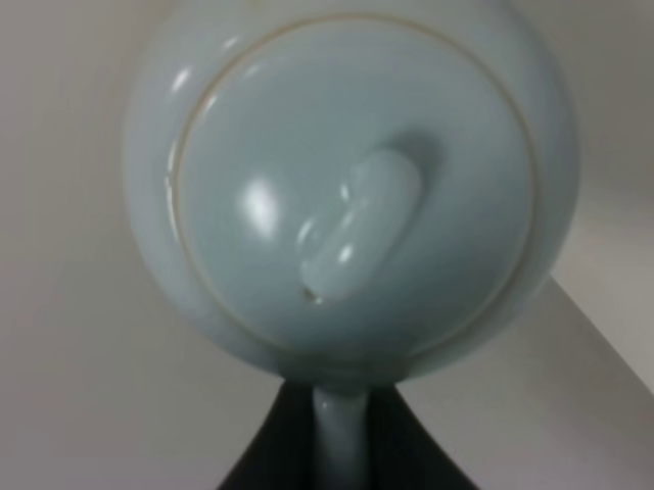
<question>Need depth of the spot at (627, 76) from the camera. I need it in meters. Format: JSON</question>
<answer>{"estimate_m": 0.184}</answer>
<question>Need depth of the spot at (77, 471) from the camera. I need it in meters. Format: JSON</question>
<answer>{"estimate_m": 0.302}</answer>
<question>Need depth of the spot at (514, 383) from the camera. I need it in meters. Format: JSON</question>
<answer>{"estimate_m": 0.285}</answer>
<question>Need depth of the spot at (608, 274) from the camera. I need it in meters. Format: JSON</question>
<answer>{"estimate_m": 0.246}</answer>
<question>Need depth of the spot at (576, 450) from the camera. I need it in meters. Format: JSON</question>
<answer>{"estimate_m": 0.283}</answer>
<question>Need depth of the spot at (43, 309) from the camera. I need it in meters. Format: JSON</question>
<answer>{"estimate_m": 0.296}</answer>
